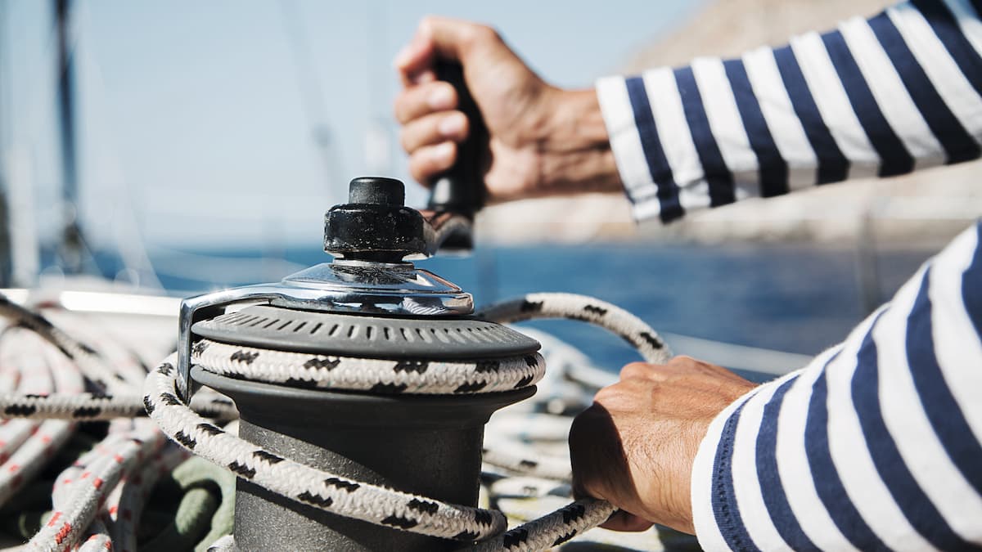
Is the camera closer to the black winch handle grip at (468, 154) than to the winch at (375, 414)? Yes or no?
No.
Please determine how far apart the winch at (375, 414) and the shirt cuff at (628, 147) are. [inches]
16.6in.
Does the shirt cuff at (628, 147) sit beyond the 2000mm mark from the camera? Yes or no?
No.
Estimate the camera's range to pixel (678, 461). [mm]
536mm.
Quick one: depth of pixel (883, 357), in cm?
46.4cm.
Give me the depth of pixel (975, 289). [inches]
17.6in.
